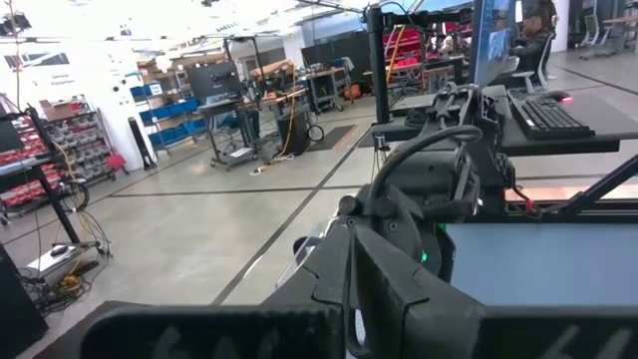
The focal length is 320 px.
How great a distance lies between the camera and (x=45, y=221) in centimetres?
388.3

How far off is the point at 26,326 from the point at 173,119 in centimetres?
466.1

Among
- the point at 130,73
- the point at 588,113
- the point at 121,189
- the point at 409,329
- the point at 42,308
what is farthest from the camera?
the point at 130,73

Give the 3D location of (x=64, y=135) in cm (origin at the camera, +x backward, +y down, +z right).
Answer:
(-522.3, -78.0, -421.3)

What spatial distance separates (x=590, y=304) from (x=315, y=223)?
2355 mm

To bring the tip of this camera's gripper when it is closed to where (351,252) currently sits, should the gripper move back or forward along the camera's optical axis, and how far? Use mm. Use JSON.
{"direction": "back", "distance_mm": 19}

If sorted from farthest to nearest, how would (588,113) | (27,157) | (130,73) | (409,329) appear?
(130,73) > (27,157) > (588,113) > (409,329)

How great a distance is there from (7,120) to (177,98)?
375.7 centimetres

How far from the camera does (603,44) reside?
577.8cm

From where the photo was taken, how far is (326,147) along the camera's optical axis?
4.964m

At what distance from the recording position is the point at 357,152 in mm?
4431

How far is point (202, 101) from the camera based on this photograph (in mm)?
4673

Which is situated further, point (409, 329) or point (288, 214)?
point (288, 214)

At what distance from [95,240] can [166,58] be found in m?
3.889

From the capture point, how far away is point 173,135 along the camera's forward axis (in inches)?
236.96

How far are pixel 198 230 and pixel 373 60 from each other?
2.553 metres

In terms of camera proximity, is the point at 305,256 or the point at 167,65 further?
the point at 167,65

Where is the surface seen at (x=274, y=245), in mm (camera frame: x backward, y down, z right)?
(-2570, 501, -376)

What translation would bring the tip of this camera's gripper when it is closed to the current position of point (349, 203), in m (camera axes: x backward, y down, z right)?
(-0.101, -0.005, 0.008)

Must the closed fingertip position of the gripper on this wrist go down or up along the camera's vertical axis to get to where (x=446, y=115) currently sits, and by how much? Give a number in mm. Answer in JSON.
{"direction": "up", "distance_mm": 94}

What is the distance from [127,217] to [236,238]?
1.901m

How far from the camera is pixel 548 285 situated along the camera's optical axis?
1.727 feet

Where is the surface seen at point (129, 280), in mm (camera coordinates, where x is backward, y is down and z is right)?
(-2511, 768, -1513)

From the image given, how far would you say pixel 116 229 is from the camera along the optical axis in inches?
140.89

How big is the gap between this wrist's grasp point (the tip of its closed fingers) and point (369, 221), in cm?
9.7

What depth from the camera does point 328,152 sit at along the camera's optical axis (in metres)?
4.716

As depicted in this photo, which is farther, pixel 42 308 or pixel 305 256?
pixel 42 308
